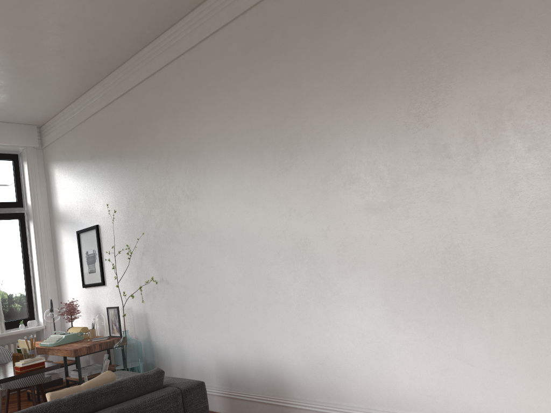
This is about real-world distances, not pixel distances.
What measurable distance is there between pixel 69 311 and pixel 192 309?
8.14ft

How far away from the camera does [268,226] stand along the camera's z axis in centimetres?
419

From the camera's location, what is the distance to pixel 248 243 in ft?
14.4

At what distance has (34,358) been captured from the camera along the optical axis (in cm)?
442

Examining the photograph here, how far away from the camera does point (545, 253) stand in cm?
269

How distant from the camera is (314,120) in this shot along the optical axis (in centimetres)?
379

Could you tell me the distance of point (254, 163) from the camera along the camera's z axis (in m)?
4.28

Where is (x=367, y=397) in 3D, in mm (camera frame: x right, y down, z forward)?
(686, 1341, 3547)

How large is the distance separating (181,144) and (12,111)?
10.8ft

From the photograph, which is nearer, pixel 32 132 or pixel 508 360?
pixel 508 360

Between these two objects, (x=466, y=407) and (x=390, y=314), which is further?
(x=390, y=314)

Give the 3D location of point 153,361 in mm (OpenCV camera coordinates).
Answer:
(-1434, 1690, 5588)

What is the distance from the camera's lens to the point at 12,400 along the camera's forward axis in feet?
21.5

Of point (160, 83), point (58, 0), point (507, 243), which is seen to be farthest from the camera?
point (160, 83)

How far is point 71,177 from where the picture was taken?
6922 mm

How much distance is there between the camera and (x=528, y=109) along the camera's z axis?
2.72m

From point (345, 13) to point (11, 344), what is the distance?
650cm

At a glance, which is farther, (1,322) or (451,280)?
(1,322)

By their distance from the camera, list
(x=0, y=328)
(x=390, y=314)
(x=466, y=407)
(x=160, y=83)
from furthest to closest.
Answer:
(x=0, y=328) > (x=160, y=83) > (x=390, y=314) > (x=466, y=407)

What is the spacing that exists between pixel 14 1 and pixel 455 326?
4.48 meters

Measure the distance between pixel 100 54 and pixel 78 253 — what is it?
9.51 feet

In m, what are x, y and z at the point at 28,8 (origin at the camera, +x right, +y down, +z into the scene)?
(-2.25, -1.90, 4.34)

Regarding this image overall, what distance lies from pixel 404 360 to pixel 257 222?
5.62ft
